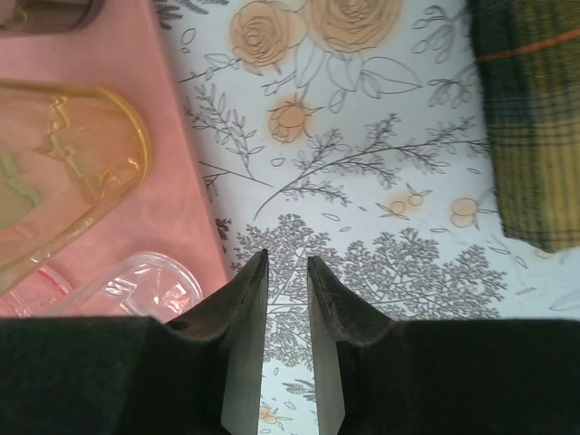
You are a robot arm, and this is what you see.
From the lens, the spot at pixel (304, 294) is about 0.205 metres away.
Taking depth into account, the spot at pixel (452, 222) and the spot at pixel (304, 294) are 0.089 metres apart.
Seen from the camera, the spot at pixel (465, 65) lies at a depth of 0.145 metres.
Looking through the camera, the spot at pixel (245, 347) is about 0.088 metres away.
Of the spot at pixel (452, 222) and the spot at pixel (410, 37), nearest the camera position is the spot at pixel (410, 37).
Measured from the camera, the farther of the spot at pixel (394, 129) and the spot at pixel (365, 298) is the spot at pixel (365, 298).
